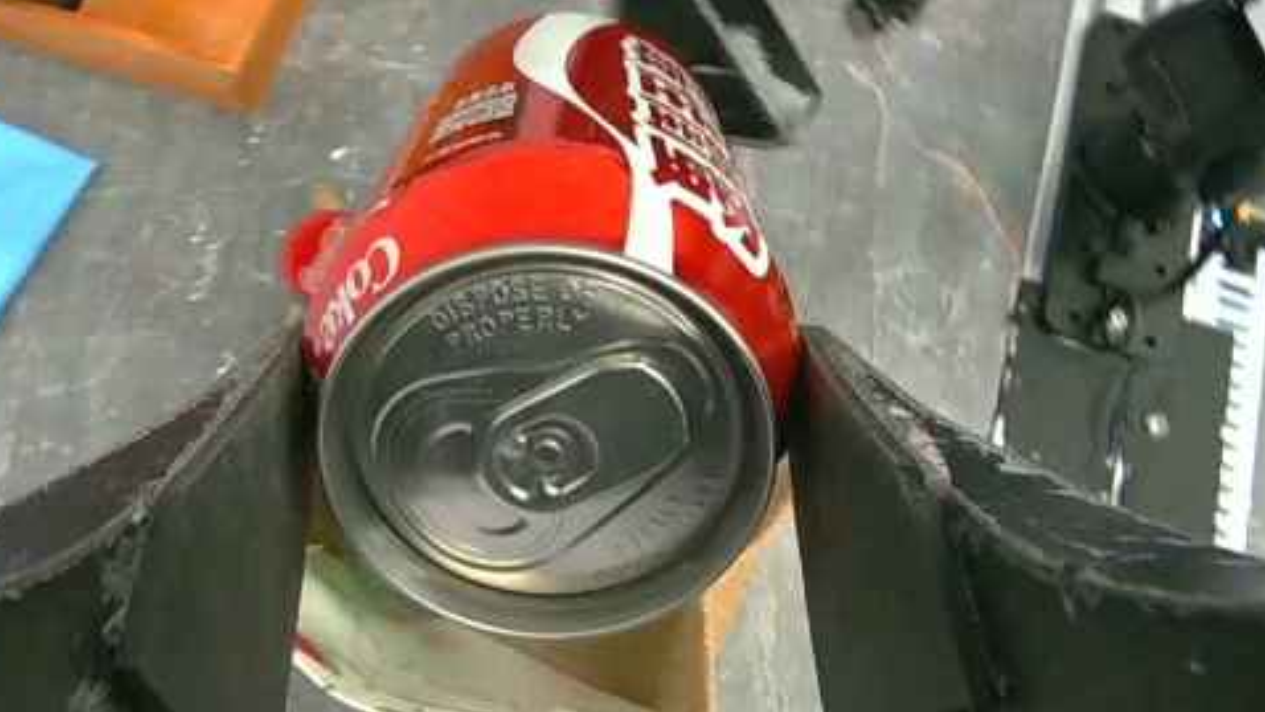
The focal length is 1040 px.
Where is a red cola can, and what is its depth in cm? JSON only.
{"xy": [551, 340], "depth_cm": 11.7}
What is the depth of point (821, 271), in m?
0.540
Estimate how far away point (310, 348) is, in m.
0.130
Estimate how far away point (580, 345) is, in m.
0.117
